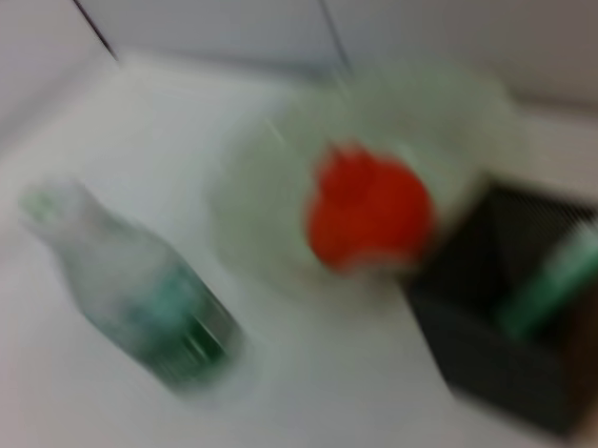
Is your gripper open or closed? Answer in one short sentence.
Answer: I can't tell, because the gripper's jaws aren't clearly visible in this photo.
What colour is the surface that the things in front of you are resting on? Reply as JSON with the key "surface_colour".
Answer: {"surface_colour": "white"}
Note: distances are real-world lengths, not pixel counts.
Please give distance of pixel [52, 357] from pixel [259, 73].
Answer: about 32.9 centimetres
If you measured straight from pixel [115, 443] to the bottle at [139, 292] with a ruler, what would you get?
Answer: about 11.4 centimetres
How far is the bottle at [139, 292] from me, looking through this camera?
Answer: about 34.2 centimetres
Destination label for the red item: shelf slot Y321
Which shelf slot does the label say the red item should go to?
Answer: Shelf slot Y321
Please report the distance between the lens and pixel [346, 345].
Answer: about 37.3 centimetres
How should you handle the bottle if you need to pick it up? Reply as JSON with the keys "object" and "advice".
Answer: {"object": "bottle", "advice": "Grip it around the body with gentle, steady pressure and keep it upright as you lift so it doesn't tip or slip."}
